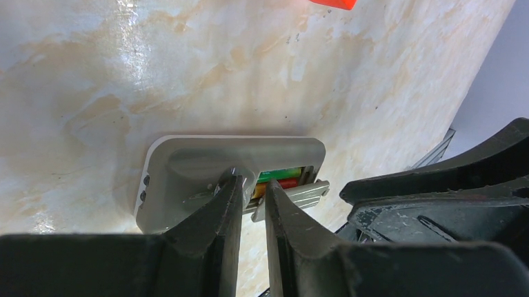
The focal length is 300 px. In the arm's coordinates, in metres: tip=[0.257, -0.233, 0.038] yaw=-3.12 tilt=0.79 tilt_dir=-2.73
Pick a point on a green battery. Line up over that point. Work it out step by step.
Green battery: pixel (285, 173)
Going straight down, the gripper lands at: (217, 161)
Gap right in the picture ≈ 0.036 m
Gap up in the picture ≈ -0.017 m
Picture right, in the arm's axes = (cos(yaw), sin(yaw)) = (cos(-3.12), sin(-3.12)) = (-1.000, -0.022)
Picture up, in the arm's axes = (-sin(yaw), cos(yaw)) = (0.022, -1.000)
Move = gap right × picture right + gap up × picture up = 0.036 × (-1.000, -0.022) + (-0.017) × (0.022, -1.000) = (-0.036, 0.016) m
Goal = tip + move = (0.257, -0.233) + (-0.036, 0.016) = (0.221, -0.217) m
Length of the move = √((-0.036)² + 0.016²) = 0.039 m
Already lined up (within 0.02 m)? 0.039 ≥ 0.02, so no
